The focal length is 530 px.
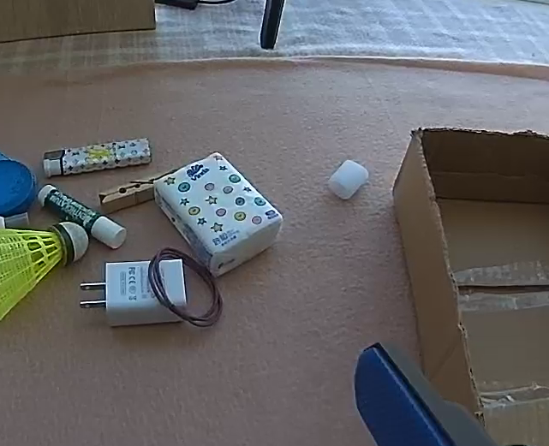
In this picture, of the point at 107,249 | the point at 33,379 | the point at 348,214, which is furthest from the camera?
the point at 348,214

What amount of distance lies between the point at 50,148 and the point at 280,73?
21.6 centimetres

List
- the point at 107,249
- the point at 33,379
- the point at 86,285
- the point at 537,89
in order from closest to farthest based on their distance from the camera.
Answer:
1. the point at 33,379
2. the point at 86,285
3. the point at 107,249
4. the point at 537,89

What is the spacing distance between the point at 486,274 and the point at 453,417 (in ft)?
0.950

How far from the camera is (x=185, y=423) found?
10.57 inches

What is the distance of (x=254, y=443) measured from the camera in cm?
26.7

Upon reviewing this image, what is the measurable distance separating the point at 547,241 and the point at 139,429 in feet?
1.049

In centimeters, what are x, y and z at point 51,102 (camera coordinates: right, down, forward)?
(-18.8, -10.4, 41.5)

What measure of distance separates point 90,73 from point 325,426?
1.175 feet

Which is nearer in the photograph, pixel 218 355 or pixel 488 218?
pixel 218 355

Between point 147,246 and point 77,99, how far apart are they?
0.555 ft

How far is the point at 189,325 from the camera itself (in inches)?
12.04

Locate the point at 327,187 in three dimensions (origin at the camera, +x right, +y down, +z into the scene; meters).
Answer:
(0.040, -0.026, 0.389)

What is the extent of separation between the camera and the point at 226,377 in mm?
289

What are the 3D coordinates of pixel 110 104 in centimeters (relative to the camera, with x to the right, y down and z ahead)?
(-13.5, -10.0, 42.1)

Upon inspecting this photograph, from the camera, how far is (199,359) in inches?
11.53

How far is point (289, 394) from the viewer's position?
0.944 ft

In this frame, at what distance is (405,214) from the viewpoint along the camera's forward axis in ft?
1.161

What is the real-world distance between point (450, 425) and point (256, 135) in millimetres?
351

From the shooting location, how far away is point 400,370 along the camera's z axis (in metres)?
0.099

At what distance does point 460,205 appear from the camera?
38.7 centimetres

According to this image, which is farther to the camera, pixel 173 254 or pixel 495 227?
pixel 495 227

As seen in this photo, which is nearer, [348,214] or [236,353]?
[236,353]
